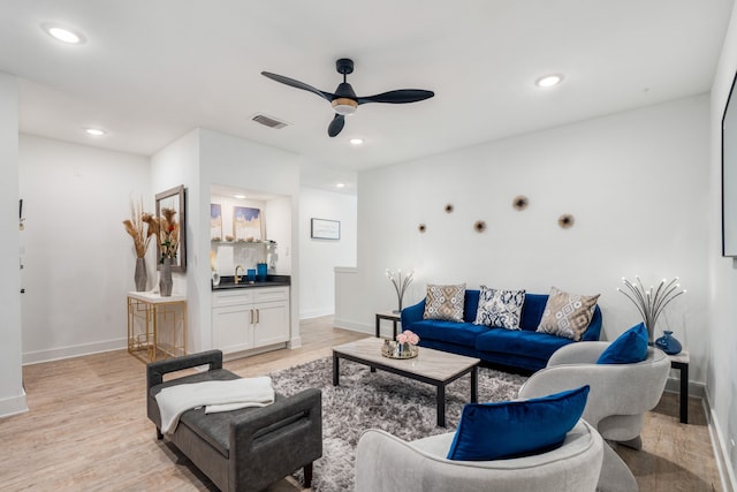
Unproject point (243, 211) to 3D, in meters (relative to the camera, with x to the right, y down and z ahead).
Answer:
(-1.81, -0.50, 5.23)

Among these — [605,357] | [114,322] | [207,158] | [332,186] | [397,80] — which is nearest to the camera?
[605,357]

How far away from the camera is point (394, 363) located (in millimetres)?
2975

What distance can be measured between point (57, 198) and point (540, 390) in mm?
5607

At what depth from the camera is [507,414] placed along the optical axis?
1072mm

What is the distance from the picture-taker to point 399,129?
412 cm

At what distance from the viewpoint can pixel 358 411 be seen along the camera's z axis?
9.41 ft

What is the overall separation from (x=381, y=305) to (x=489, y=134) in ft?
9.72

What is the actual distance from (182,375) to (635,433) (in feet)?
12.9

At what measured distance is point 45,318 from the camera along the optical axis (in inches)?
172

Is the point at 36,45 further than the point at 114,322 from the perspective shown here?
No

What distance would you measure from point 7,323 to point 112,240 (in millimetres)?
2237

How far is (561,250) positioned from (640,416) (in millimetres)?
2140

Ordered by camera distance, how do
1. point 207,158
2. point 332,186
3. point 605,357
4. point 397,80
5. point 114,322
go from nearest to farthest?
point 605,357, point 397,80, point 207,158, point 114,322, point 332,186

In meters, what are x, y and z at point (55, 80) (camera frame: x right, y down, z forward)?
(-2.57, -1.36, 2.97)

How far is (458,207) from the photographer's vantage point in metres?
4.90

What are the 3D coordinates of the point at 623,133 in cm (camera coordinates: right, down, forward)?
(257, -114, 363)

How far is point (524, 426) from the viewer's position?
108 cm

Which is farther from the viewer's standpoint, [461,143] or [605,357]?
[461,143]

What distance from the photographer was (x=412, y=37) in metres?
2.39

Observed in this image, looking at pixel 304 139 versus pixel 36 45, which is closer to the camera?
pixel 36 45

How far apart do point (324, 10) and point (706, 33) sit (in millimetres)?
2471

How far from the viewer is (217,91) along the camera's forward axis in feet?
10.4
